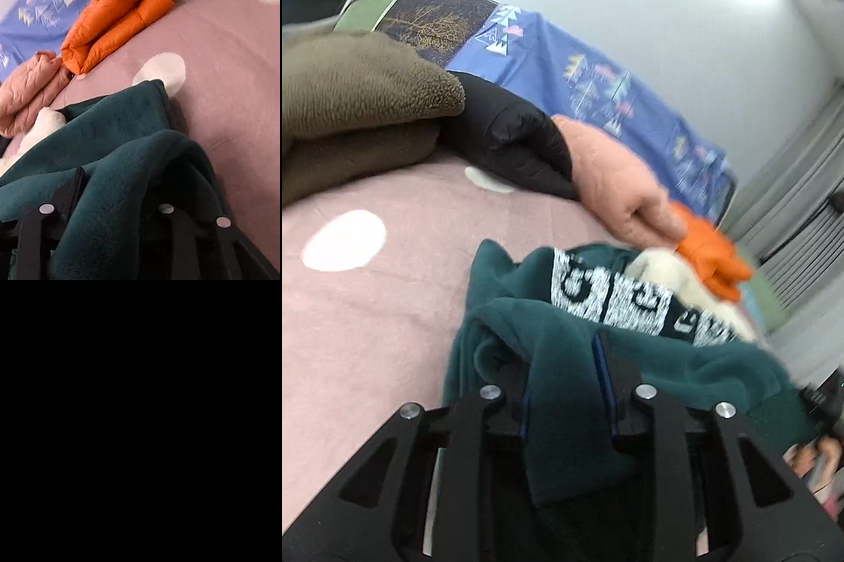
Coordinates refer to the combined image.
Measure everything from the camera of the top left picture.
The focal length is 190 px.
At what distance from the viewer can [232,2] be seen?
18.0 centimetres

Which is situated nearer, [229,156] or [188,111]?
[229,156]

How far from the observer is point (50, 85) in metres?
0.35

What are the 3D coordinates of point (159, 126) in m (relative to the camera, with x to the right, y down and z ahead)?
(0.014, -0.009, 0.138)

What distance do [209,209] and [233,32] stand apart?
0.17 metres

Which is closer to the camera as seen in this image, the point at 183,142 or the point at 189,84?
the point at 183,142

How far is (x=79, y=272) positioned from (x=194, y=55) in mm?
194

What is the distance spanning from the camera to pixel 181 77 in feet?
0.57

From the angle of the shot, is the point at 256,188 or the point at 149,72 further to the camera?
the point at 149,72

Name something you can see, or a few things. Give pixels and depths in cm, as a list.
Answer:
- bedspread (251, 62): 13.2 cm
- orange puffer (112, 19): 25.6 cm
- pink puffer (28, 90): 33.0 cm

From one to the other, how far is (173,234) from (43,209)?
0.05 metres

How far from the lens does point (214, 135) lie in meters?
0.13

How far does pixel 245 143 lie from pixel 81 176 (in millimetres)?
101

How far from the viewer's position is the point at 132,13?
0.25 metres

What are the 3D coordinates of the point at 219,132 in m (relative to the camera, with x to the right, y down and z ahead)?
(0.057, -0.005, 0.128)

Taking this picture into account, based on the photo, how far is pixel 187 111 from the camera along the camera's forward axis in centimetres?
15.4

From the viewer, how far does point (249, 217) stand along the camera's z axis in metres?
0.09

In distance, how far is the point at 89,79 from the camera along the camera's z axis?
28.7 centimetres
